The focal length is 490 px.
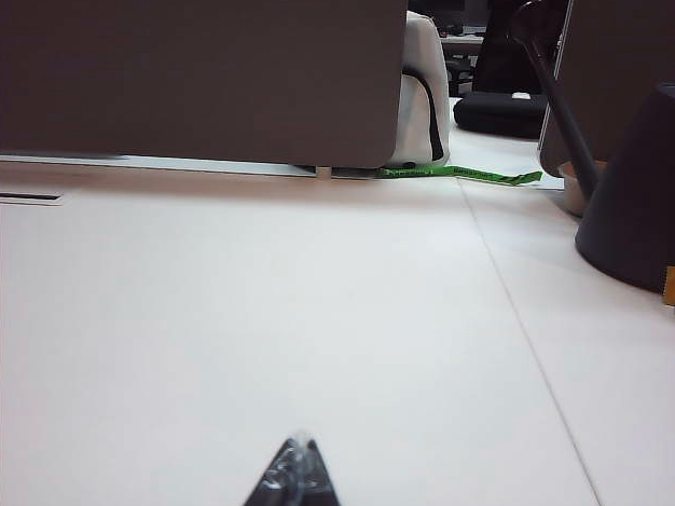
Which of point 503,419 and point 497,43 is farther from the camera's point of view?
point 497,43

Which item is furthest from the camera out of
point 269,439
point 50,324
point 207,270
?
point 207,270

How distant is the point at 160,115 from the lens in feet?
2.238

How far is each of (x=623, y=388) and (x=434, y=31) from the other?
53.7 cm

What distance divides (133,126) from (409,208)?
401 mm

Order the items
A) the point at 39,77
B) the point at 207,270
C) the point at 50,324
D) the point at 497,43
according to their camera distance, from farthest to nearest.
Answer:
the point at 497,43
the point at 39,77
the point at 207,270
the point at 50,324

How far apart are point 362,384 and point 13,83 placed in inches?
25.63

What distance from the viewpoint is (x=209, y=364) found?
35.4 cm

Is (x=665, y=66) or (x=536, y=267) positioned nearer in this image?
(x=536, y=267)

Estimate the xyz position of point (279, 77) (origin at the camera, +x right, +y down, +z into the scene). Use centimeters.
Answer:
(-7.6, -23.1, 64.6)

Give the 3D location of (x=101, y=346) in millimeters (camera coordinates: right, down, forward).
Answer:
(-174, 69, 368)

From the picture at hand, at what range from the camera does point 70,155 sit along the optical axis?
0.752 metres

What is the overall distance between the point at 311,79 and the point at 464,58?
10.514 feet

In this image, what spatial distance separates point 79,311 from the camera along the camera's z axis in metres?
0.409

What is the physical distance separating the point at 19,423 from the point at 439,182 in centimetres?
57.6

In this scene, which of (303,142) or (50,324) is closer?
(50,324)

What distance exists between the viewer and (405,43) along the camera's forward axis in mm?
684

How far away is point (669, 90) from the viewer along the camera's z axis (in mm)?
445

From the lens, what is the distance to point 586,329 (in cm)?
40.3

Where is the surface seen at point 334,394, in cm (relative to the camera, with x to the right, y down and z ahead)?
(-0.2, 9.5, 33.0)

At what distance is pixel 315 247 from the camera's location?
1.705ft

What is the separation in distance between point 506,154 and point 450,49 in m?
2.930

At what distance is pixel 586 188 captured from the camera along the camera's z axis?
0.556 m
